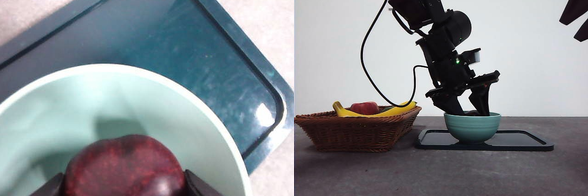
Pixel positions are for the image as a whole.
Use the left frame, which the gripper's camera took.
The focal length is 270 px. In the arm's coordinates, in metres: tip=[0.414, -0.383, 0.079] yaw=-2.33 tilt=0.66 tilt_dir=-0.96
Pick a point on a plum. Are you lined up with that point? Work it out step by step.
Plum: pixel (124, 194)
Spot straight below the gripper: (127, 179)
Offset right in the picture ≈ -0.005 m
Offset up in the picture ≈ -0.006 m
Picture right, in the arm's axes = (cos(yaw), sin(yaw)) = (cos(-2.33), sin(-2.33)) = (-0.688, -0.725)
Picture up, in the arm's axes = (-sin(yaw), cos(yaw)) = (0.725, -0.688)
Move = offset right · picture right + offset up · picture up = -0.005 · (-0.688, -0.725) + (-0.006) · (0.725, -0.688) = (-0.001, 0.008) m
Goal = tip + move = (0.414, -0.383) + (-0.001, 0.008) = (0.413, -0.375) m
Distance to move = √((-0.001)² + 0.008²) = 0.008 m
Lined up (within 0.02 m)? 0.008 < 0.02, so yes
